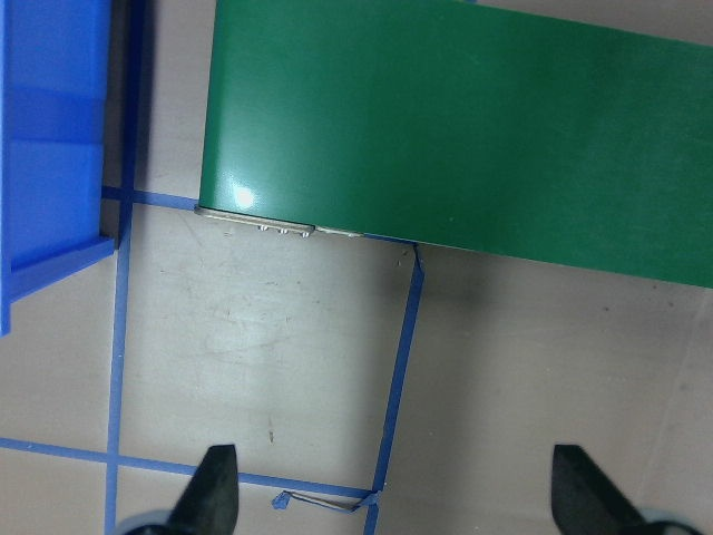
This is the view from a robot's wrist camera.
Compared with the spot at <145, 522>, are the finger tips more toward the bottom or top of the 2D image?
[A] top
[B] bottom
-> A
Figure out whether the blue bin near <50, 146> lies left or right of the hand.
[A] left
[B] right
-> A
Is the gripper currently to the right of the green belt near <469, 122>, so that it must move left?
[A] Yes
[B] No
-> B
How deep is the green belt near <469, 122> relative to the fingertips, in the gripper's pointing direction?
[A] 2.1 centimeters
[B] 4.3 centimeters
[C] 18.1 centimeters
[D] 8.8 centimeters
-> C
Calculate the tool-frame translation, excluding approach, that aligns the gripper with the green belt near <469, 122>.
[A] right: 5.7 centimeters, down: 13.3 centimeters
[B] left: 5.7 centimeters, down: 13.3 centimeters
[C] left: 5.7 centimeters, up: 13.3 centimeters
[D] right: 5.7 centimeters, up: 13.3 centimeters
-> D
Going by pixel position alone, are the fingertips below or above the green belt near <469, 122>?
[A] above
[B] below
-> B
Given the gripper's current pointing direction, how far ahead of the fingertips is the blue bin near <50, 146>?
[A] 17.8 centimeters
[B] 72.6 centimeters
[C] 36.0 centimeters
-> A
